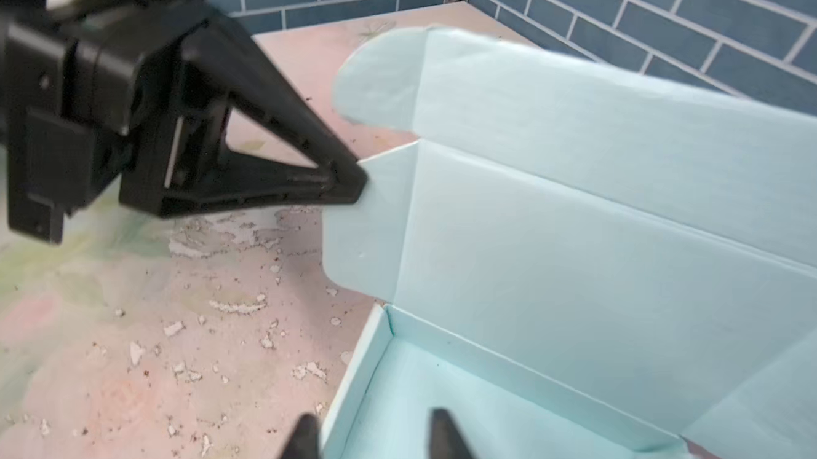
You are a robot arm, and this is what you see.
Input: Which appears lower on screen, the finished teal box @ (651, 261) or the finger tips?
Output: the finger tips
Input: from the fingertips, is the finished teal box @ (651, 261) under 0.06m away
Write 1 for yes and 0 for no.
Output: 0
